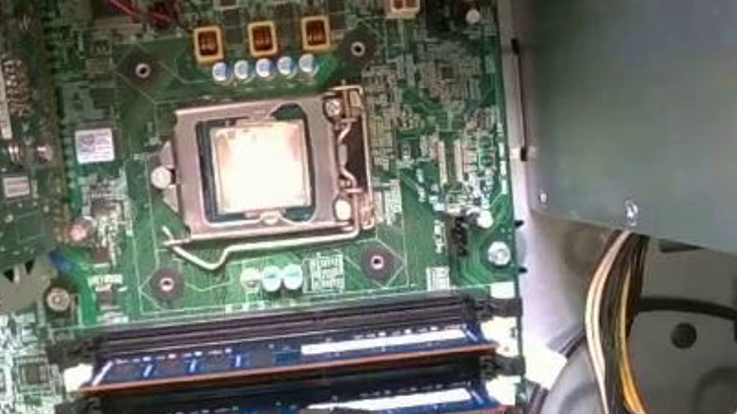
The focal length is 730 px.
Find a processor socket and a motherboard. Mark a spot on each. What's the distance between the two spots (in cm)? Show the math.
Processor socket: at (268, 167), depth: about 25.0 cm
Motherboard: at (158, 151), depth: about 25.5 cm
Gap in the image plane: about 3.9 cm
Depth gap = 25.5 - 25.0 = 0.5 cm
Distance = sqrt(gap in the image plane^2 + depth gap^2) = sqrt(3.9^2 + 0.5^2) = 3.9 cm
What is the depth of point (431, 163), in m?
0.256
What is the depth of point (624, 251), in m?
0.247
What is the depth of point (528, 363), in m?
0.264
